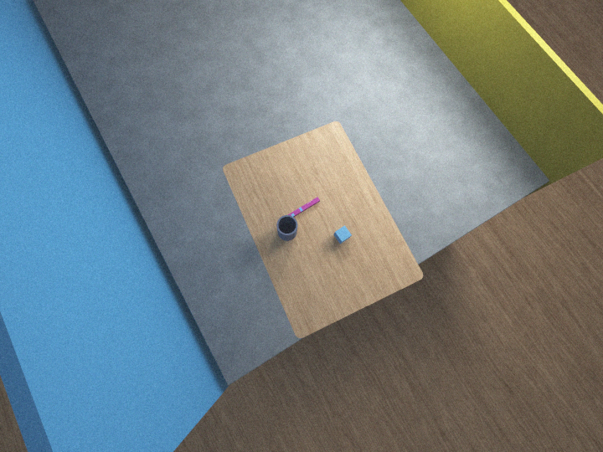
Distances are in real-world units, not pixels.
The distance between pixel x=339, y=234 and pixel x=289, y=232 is 5.9 inches.
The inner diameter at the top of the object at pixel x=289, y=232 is 1.9 inches.
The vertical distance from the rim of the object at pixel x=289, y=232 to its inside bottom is 2.8 inches.
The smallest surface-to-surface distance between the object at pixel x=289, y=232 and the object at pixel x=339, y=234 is 4.3 inches.
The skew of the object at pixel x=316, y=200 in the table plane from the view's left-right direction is 33°.
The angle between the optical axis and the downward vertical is 15°.
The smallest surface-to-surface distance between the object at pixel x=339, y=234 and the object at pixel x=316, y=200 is 4.3 inches.
